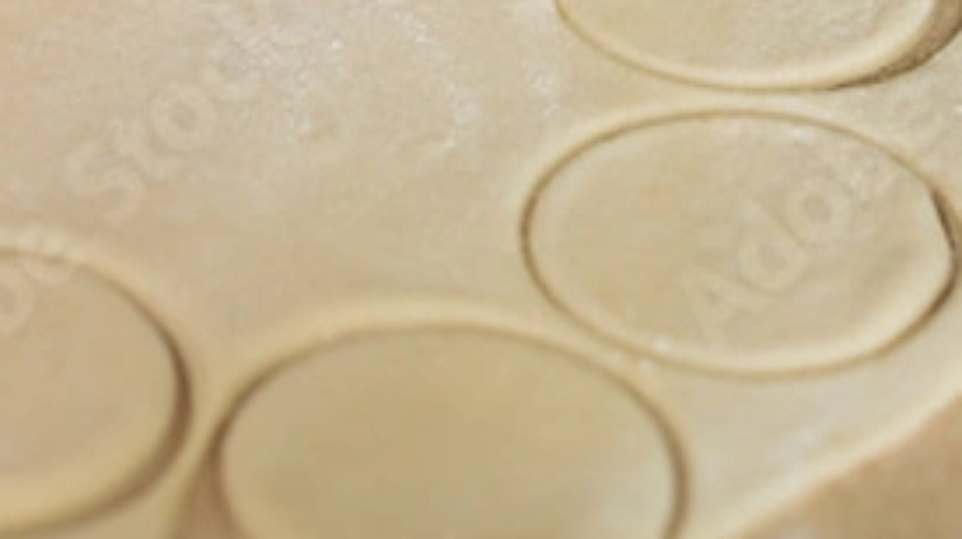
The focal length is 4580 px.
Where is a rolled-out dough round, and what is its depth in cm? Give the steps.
Position in the image: (449, 470)
Edge pixels: (222, 463), (676, 481)
Size in pixels = sqrt((676 - 222)**2 + (481 - 463)**2) = 454 px
True size ~ 6.9 cm
Distance from the camera = focal length * true size / size in pixels = 4580 * 6.9 / 454 = 69.6 cm
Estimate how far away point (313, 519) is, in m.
0.682
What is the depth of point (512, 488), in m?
0.689
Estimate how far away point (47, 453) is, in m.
0.693
